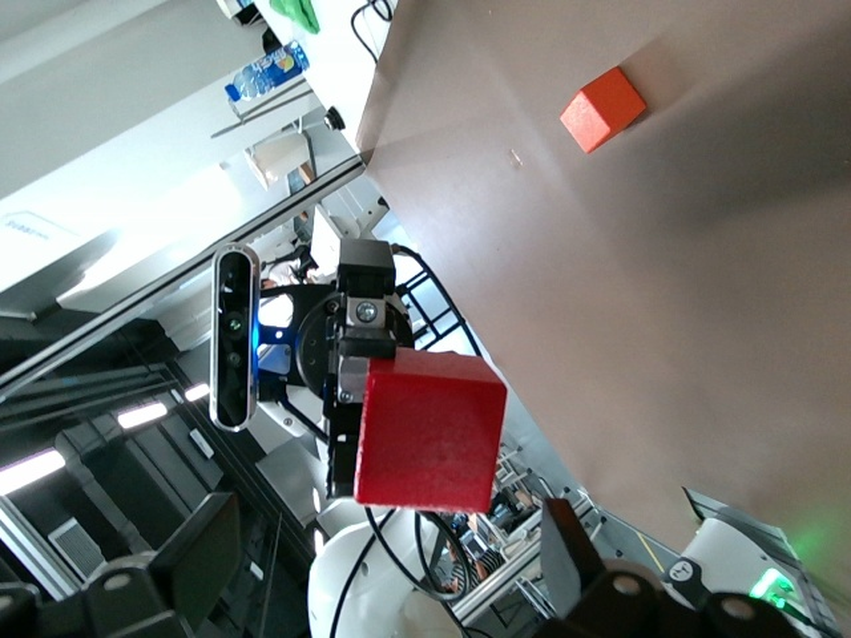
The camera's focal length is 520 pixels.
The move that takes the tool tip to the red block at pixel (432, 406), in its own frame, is 0.5 inches to the right, 0.6 inches up and 2.4 inches forward.
